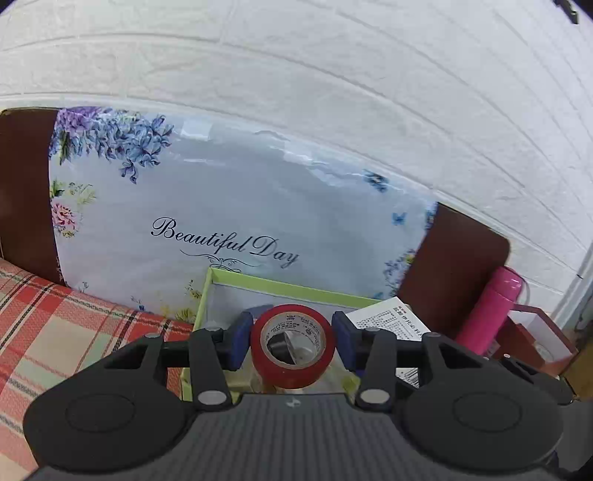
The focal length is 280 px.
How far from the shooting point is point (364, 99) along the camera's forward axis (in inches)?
10.38

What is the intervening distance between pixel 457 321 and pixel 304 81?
0.454 meters

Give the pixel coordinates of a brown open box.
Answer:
(534, 337)

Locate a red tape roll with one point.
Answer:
(292, 364)

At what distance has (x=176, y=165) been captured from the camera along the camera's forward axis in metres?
0.256

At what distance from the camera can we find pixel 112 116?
0.733ft

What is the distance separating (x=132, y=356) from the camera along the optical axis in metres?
0.079

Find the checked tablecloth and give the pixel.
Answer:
(55, 333)

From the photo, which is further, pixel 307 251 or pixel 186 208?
pixel 307 251

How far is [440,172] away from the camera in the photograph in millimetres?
313

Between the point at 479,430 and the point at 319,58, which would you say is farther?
the point at 319,58

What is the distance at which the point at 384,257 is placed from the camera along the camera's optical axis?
0.337 m

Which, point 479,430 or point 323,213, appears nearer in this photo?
point 479,430

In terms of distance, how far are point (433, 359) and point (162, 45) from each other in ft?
1.122

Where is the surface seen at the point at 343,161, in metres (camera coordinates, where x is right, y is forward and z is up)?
(0.055, 0.285, 0.096)

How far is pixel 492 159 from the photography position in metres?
0.306

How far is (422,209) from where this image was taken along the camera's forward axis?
12.21 inches

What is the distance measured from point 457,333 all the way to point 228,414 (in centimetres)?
48.4

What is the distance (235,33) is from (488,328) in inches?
21.16

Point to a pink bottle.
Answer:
(489, 307)

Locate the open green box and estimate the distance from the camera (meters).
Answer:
(295, 289), 0.337 meters

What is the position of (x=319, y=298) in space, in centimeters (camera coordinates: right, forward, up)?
(3.4, 34.6, -6.2)
